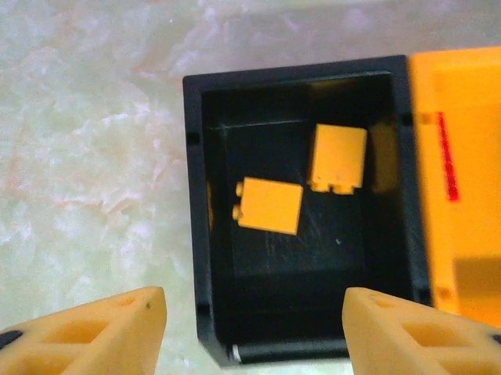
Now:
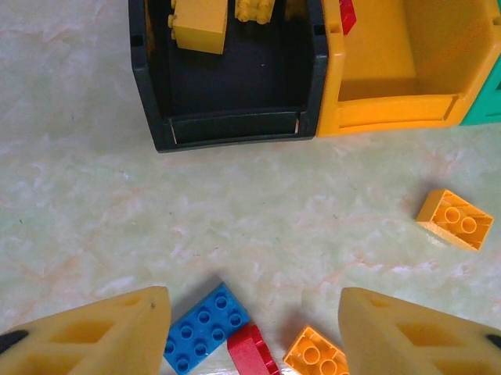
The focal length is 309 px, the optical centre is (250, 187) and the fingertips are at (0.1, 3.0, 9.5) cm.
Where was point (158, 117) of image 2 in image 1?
[222, 354]
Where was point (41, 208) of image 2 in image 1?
out of view
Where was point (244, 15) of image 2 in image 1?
[323, 188]
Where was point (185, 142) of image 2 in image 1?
[251, 361]
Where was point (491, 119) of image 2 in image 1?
out of view
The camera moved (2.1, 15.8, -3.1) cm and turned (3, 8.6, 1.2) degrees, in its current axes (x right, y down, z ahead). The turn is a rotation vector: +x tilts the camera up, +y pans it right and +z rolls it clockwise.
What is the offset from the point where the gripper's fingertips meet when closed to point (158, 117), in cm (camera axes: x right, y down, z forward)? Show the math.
Same point in image 1: (222, 354)
Lens distortion: small
Without the rotation = (222, 354) rotated by (-3, -8.6, -1.2) degrees = (177, 381)
Disparity in y = 381 - 117 = 264 px
Pixels from centre = 381 - 187 = 194 px
Depth = (focal length × move down - pixels from centre × move ahead) / disparity = (309 × 15.8 - 194 × (-3.1)) / 264 = (4882.2 - (-601.4)) / 264 = 5483.6 / 264 = 20.8 cm
Right of the camera = (x - centre x) × depth / focal length = (158 - 250) × 20.8 / 309 = -6.2 cm
Down from the camera = (y - centre y) × depth / focal length = (117 - 187) × 20.8 / 309 = -4.7 cm
Offset = (right, down, depth) - fingertips = (-6.2, -4.7, 20.8) - (0.1, 3.0, 9.5) = (-6.3, -7.7, 11.3) cm
Between the fingers? no
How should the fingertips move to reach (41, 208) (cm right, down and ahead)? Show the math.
Same point in image 1: out of view, so can't triangulate
Estimated depth ≈ 24.1 cm
Right of the camera ≈ -16.6 cm
Down from the camera ≈ 1.7 cm
Offset = (right, down, depth) - fingertips = (-16.6, 1.7, 24.1) - (0.1, 3.0, 9.5) = (-16.7, -1.3, 14.6) cm
Between the fingers? no
